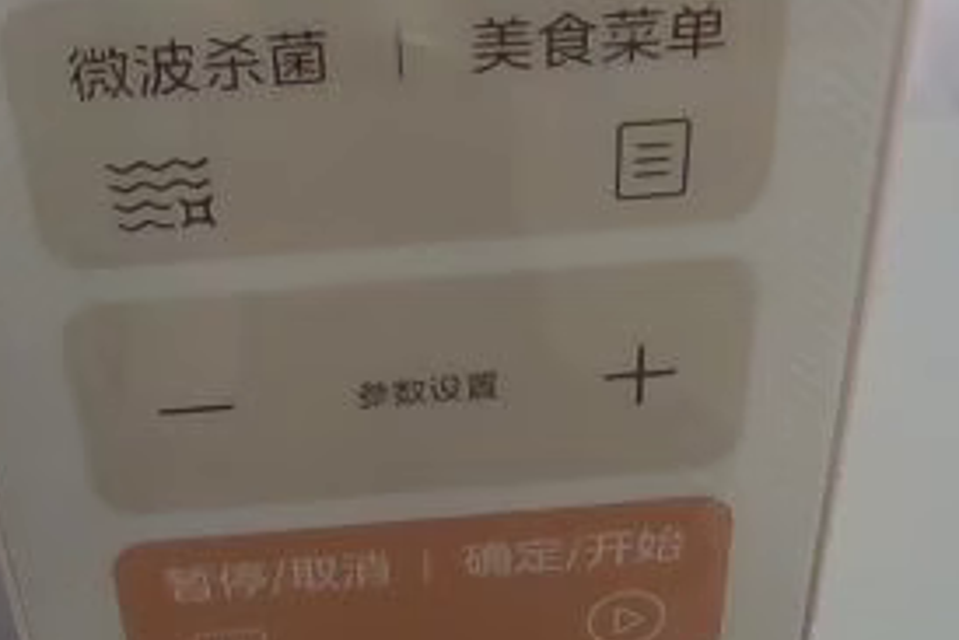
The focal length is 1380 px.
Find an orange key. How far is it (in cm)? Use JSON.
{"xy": [421, 599], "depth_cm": 13.4}
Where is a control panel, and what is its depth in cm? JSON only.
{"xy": [362, 96], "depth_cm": 10.5}
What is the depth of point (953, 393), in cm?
30.0
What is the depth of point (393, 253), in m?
0.112
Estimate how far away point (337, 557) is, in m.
0.130
